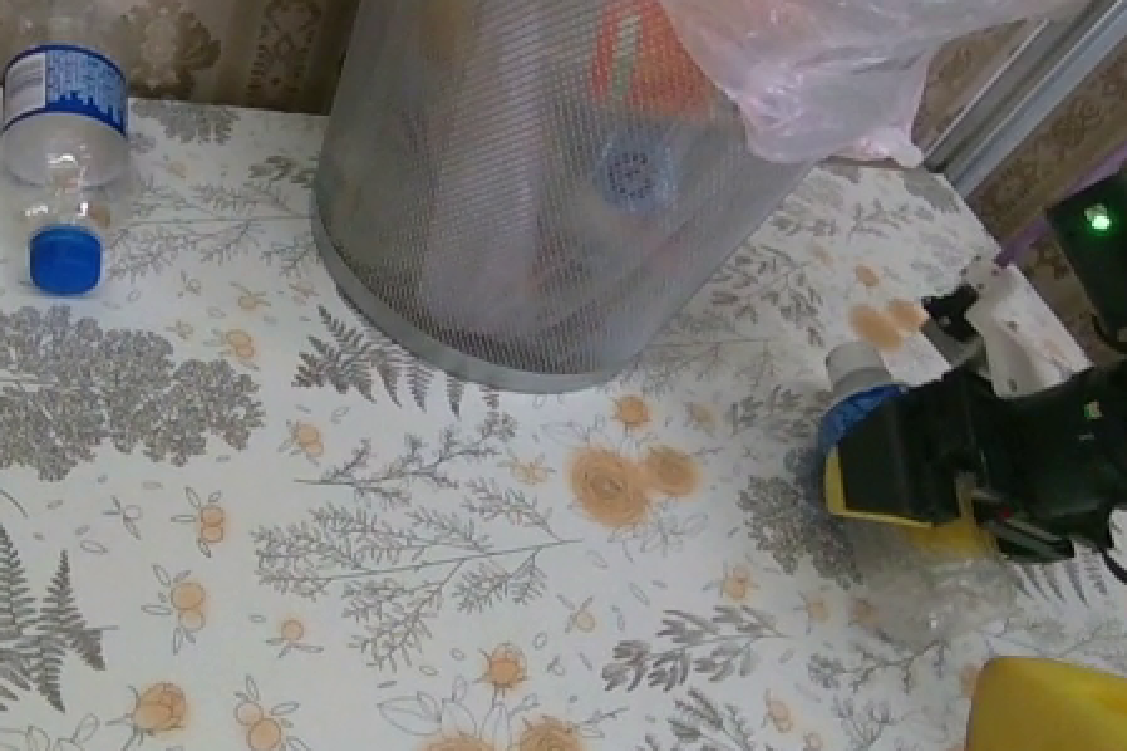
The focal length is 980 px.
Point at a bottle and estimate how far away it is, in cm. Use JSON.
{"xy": [66, 174], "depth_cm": 43.4}
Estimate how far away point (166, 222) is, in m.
0.496
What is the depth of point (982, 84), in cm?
83.0
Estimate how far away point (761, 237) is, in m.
0.683
